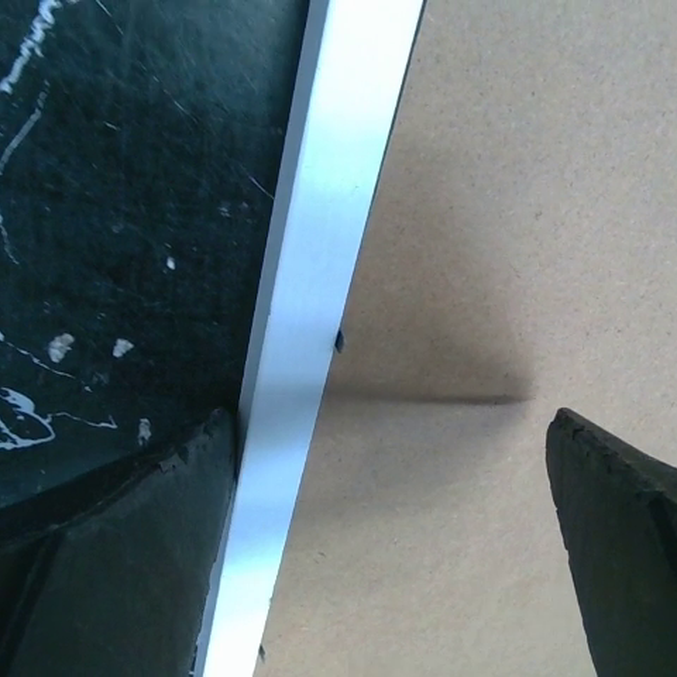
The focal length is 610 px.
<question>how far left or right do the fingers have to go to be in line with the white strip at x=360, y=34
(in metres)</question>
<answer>Left 0.005 m.</answer>
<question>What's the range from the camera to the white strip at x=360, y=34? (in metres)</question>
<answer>0.107 m.</answer>
